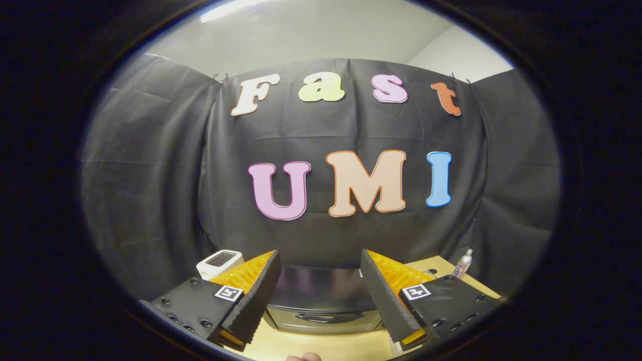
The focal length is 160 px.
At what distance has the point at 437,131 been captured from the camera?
715 millimetres

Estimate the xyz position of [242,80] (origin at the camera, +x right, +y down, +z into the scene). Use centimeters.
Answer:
(-54.3, -80.6, 75.8)

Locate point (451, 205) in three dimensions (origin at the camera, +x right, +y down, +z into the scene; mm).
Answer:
(716, 119, 721)

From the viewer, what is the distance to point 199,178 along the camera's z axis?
0.75 metres

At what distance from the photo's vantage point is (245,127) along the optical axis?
0.75 meters

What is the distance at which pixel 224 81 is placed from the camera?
75.7cm

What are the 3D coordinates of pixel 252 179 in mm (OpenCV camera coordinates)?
(-356, -40, 753)

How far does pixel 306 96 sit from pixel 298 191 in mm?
576

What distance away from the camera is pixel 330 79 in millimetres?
736

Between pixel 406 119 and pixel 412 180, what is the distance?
375mm

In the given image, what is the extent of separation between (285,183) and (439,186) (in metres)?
0.80

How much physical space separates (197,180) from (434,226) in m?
1.35

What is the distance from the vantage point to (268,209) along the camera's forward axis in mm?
749

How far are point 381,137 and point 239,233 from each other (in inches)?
36.17

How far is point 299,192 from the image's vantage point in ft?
2.43

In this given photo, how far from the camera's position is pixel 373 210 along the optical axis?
0.74 m

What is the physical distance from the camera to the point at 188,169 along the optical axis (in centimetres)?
66.7

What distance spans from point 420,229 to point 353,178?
0.48 metres
